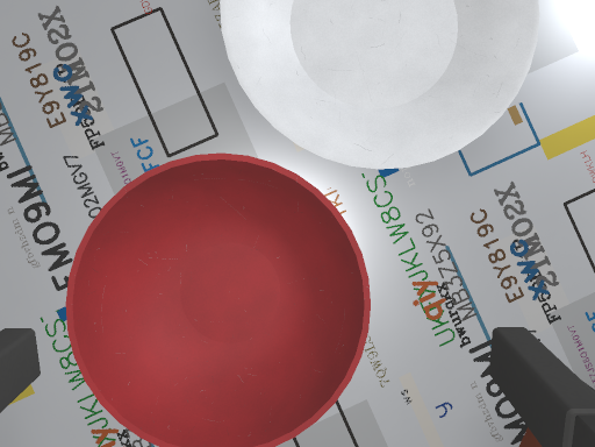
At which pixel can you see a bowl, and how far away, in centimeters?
(217, 304), 26.0 centimeters

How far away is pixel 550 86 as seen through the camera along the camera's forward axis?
0.274 meters

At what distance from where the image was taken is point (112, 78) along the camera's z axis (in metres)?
0.266

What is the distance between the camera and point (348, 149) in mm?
250

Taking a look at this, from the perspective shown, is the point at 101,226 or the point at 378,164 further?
the point at 378,164

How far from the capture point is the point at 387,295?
26.8 centimetres

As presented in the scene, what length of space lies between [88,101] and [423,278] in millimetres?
214

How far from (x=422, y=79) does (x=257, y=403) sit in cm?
19.7

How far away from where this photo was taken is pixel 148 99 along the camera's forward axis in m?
0.267

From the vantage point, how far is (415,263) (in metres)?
0.269

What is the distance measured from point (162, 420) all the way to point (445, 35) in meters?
0.254

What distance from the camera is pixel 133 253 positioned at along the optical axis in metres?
0.244

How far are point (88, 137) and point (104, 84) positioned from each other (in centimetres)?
3.1

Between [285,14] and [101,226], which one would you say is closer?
[101,226]

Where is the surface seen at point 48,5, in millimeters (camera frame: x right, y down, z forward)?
(-141, -123, 266)

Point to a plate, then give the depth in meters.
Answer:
(380, 71), 0.267 meters

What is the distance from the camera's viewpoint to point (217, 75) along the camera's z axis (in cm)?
26.8

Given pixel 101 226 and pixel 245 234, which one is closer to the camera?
pixel 101 226

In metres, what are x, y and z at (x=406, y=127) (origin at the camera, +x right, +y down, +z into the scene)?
(0.060, -0.053, 0.260)
